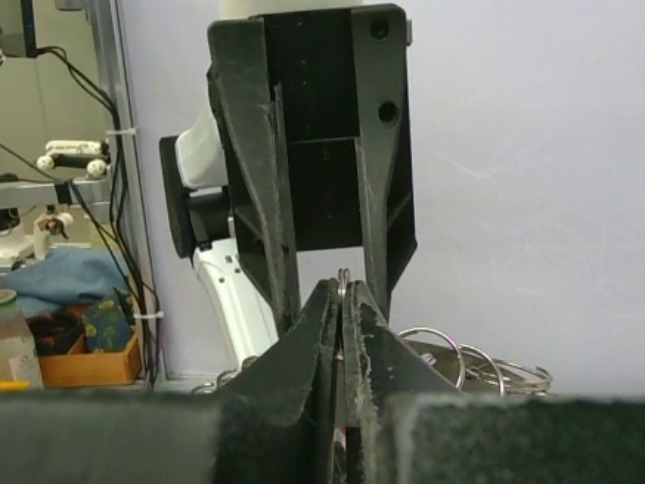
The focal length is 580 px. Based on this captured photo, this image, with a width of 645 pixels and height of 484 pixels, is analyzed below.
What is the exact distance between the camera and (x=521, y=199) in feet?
2.43

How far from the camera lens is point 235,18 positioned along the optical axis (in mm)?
228

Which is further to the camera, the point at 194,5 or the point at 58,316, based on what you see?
the point at 58,316

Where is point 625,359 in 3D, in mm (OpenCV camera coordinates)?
(425, 165, 796)

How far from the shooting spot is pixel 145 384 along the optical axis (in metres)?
0.84

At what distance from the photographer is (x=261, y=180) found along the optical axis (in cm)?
20.6

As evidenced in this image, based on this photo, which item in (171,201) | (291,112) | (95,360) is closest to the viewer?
(291,112)

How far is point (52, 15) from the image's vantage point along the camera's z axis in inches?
28.75

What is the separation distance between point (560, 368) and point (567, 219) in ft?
0.72

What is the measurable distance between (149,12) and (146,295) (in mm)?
380

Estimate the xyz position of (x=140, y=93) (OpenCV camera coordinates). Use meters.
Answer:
(-0.234, -0.192, 0.747)

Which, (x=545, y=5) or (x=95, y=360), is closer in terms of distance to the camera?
(x=545, y=5)

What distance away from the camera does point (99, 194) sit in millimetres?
776

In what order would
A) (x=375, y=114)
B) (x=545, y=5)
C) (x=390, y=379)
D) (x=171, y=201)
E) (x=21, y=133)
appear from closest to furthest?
(x=390, y=379) < (x=375, y=114) < (x=171, y=201) < (x=545, y=5) < (x=21, y=133)

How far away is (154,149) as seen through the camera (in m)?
0.77

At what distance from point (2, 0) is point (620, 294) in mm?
874

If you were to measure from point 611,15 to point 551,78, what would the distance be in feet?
0.32

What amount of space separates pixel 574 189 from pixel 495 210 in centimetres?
10.4

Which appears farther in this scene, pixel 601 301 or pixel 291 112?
pixel 601 301

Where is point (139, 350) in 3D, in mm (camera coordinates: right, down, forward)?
(-273, 161, 879)

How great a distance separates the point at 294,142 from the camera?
0.784 feet

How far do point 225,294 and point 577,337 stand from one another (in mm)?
514

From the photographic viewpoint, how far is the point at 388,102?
0.711 ft
